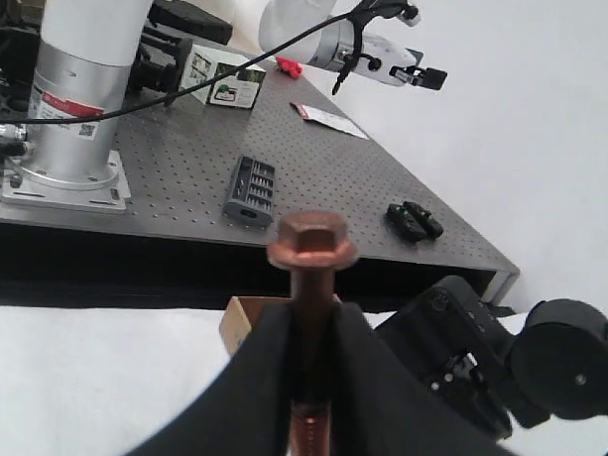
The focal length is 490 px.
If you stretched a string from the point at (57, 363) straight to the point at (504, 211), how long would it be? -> Looks like 81.6cm.
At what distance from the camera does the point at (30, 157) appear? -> Somewhere near 54.3cm.
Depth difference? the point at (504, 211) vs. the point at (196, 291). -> That's about 35.3cm.
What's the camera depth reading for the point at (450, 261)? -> Its depth is about 83.4cm.
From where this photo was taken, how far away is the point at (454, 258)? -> I'd estimate 85.1cm.
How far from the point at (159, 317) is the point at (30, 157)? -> Best guess: 22.8cm.
